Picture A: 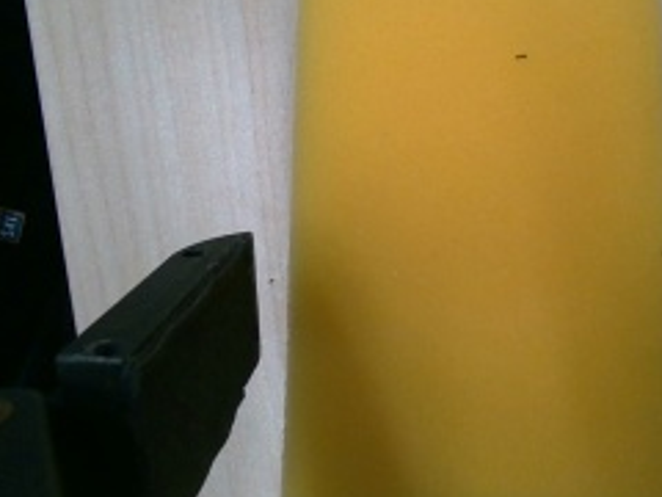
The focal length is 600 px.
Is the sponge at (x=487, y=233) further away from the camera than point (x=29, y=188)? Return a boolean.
false

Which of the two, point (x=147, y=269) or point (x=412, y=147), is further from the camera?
point (x=147, y=269)

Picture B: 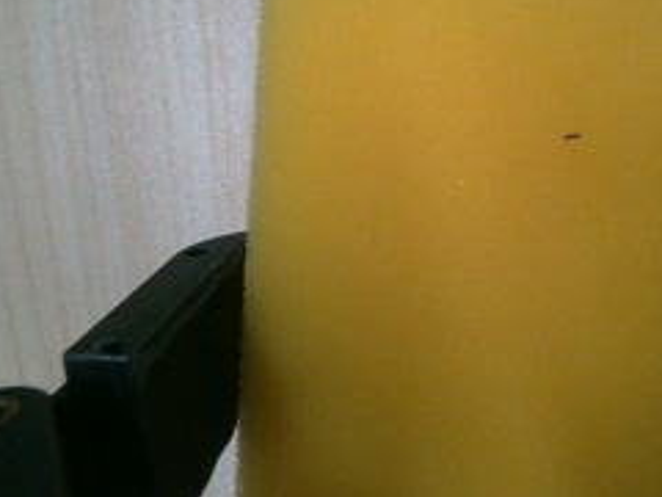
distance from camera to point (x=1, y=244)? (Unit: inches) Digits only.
5.0

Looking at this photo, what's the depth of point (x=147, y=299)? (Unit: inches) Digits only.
3.2

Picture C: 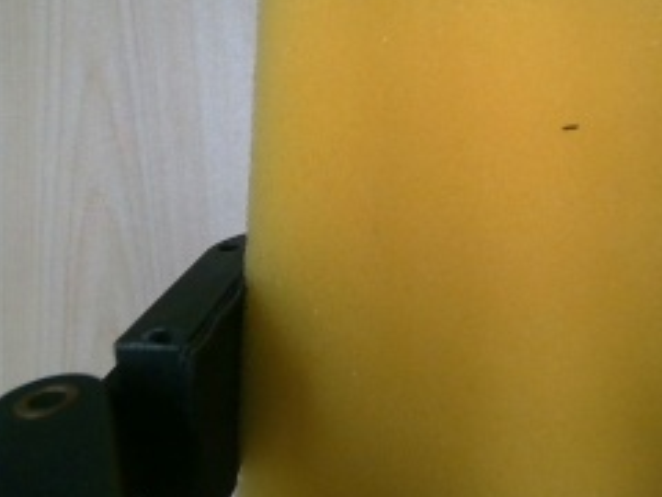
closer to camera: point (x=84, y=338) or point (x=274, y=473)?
point (x=274, y=473)

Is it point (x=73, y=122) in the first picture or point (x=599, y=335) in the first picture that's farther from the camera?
point (x=73, y=122) in the first picture

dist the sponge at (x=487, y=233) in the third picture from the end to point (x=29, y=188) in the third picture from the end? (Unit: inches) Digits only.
9.8

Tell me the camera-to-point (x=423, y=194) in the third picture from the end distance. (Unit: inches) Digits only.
4.2

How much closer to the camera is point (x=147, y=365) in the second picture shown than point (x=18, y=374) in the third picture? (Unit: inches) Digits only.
5.7

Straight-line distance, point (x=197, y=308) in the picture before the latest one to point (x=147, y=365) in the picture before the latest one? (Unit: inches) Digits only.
0.5

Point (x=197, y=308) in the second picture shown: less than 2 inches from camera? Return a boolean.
false

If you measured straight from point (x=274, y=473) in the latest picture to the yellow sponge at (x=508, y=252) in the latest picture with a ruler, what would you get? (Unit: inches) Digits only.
1.6

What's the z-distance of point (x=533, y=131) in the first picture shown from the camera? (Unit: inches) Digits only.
4.1

